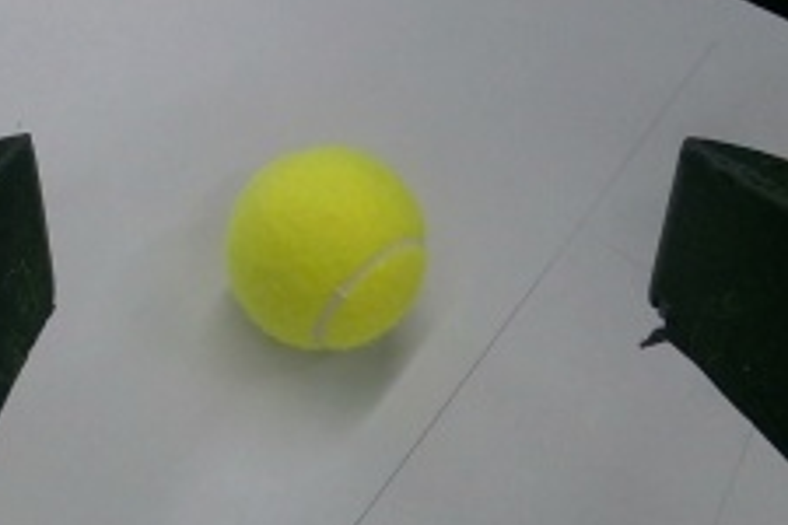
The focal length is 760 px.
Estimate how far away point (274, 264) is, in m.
0.224
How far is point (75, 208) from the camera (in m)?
0.282
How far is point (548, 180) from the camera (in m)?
0.337
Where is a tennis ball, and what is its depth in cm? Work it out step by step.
Location: (327, 246)
Endpoints: (325, 148), (325, 351)
Size in pixels = 351 - 148 = 203 px
True size ≈ 6.3 cm
Depth = focal length * true size / size in pixels = 760 * 6.3 / 203 = 23.6 cm
